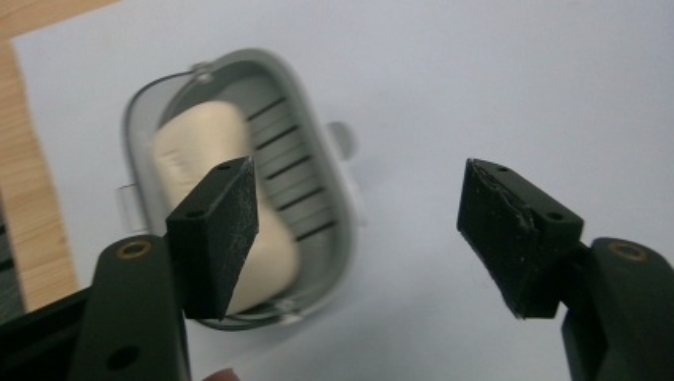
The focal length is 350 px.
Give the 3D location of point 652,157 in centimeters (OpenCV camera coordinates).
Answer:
(20.3, -2.0, 21.8)

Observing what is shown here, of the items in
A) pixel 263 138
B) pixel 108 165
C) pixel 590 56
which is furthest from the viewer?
pixel 590 56

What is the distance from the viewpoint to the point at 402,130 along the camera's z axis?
215 mm

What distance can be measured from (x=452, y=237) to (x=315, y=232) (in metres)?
0.087

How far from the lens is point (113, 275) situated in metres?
0.064

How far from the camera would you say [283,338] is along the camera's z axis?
0.599 ft

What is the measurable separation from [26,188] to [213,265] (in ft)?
0.644

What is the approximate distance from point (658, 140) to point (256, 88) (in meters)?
0.255

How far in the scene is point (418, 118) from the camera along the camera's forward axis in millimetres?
218

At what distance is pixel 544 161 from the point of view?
215 millimetres

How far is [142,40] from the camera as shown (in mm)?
222

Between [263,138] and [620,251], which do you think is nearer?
[620,251]

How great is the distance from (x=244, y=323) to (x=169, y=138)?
9.0 centimetres

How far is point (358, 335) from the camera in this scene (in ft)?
0.606

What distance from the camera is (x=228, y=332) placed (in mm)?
182

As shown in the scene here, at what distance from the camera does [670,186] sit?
0.214 metres

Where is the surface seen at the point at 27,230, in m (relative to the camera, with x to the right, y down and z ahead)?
(-0.176, 0.024, 0.195)

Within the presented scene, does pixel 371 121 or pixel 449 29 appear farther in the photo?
pixel 449 29

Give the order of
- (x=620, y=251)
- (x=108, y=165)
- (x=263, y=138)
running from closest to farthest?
(x=620, y=251), (x=263, y=138), (x=108, y=165)

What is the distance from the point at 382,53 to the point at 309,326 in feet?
0.578

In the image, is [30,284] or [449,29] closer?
[30,284]

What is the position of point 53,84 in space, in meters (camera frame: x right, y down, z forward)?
(-0.175, -0.065, 0.211)

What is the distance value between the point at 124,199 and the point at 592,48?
31.9 centimetres
